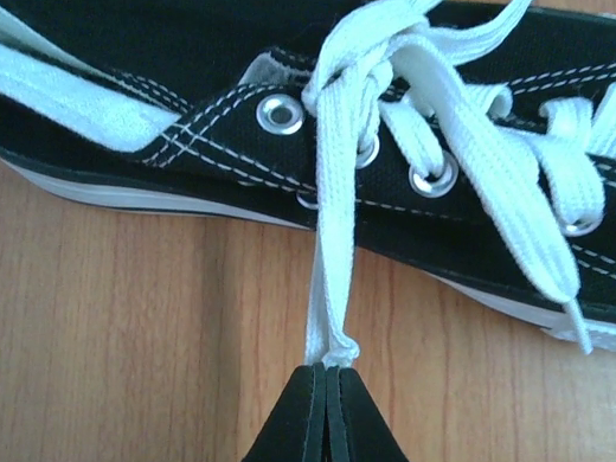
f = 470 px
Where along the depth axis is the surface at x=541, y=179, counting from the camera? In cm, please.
9.2 cm
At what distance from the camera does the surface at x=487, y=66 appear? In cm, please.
12.0 cm
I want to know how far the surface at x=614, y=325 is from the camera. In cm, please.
10.6 cm
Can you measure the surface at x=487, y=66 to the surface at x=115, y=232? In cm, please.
12.0 cm
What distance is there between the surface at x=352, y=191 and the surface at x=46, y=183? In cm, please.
9.3 cm
